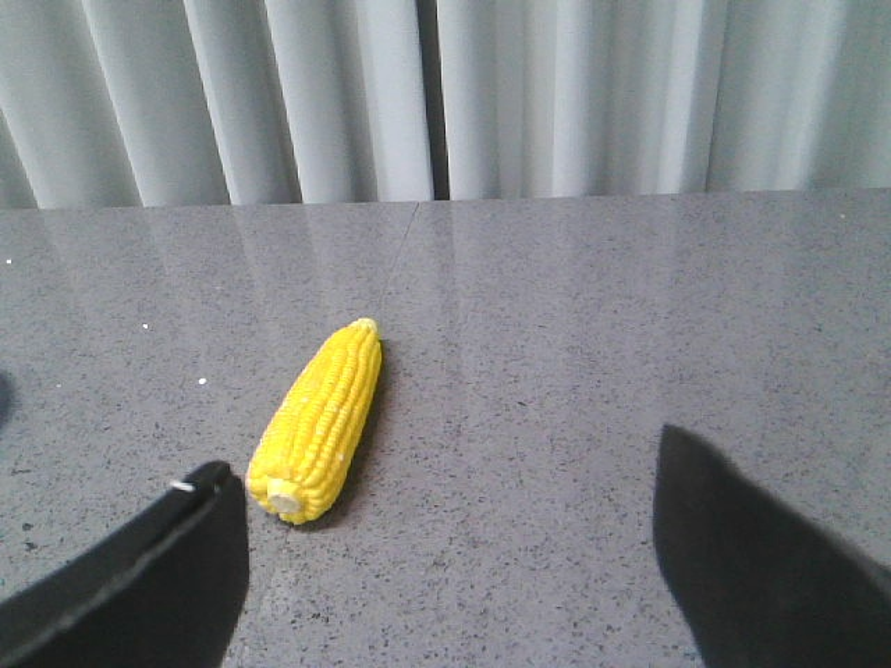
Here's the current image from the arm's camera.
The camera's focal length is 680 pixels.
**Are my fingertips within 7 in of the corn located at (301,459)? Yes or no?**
no

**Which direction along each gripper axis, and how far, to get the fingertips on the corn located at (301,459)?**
left 3.0 in / down 4.8 in / forward 8.2 in

